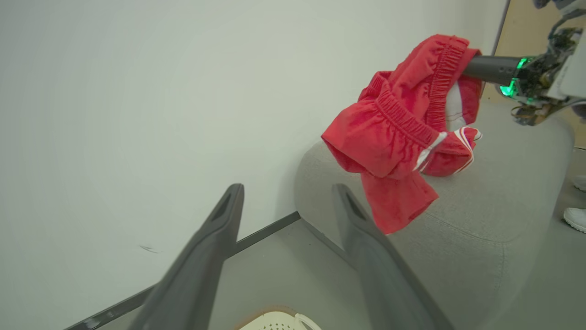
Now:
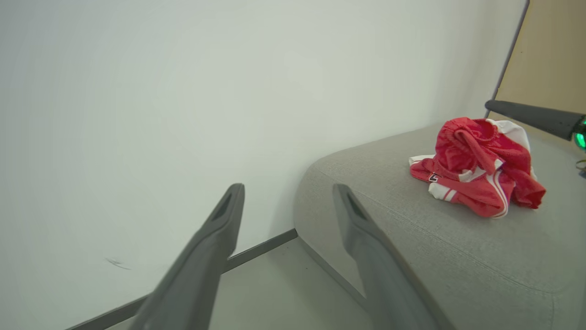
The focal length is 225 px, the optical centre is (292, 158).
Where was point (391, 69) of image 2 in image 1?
[375, 59]
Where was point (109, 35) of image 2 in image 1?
[125, 60]
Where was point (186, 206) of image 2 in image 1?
[200, 196]
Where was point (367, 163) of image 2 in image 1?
hidden
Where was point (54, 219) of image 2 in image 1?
[94, 214]
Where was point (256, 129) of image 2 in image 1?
[254, 125]
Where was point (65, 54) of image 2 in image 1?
[92, 79]
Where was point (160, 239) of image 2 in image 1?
[181, 226]
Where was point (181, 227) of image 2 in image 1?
[197, 215]
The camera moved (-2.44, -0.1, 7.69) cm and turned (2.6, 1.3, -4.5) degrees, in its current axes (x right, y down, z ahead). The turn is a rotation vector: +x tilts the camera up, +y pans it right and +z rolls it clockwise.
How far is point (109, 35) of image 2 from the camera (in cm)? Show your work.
Match in image 1: (125, 60)
Lens distortion: too large to triangulate
Estimated depth ~ 31.4 cm
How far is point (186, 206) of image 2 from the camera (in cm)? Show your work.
Match in image 1: (200, 196)
Lens distortion: small
Without the rotation = (200, 196) rotated by (-2.6, -1.3, 4.5) degrees = (190, 199)
Shift in y = 199 - 206 = -7 px, too small to triangulate
Estimated depth ~ 49.4 cm
